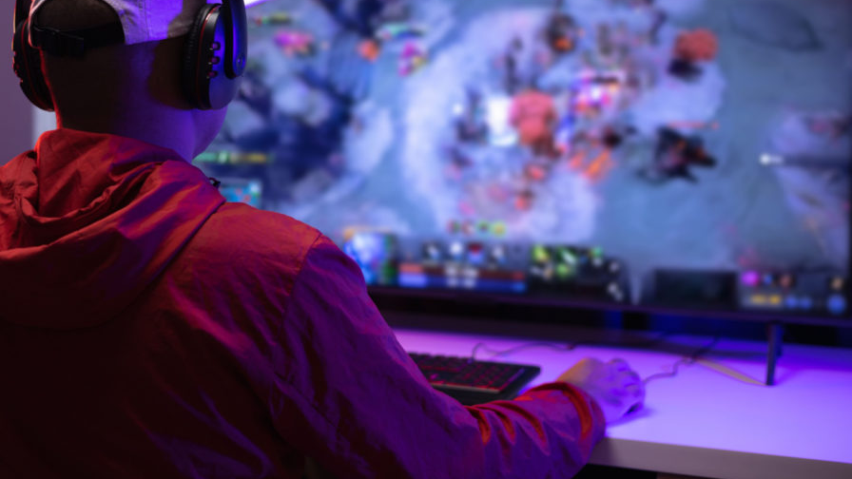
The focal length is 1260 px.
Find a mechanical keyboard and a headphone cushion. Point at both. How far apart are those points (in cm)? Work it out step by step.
Mechanical keyboard: pixel (474, 377), depth ≈ 147.5 cm
Headphone cushion: pixel (207, 62), depth ≈ 114.0 cm
Gap in the image plane ≈ 43.2 cm
Depth gap = 147.5 - 114.0 = 33.5 cm
Distance = √(gap in the image plane² + depth gap²) = √(43.2² + 33.5²) = 54.7 cm
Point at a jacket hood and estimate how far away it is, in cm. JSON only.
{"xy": [78, 226], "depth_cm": 104.8}
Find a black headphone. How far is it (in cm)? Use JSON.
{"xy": [203, 35], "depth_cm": 114.5}
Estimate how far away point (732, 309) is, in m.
1.664
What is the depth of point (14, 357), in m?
1.076
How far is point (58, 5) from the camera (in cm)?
109.3
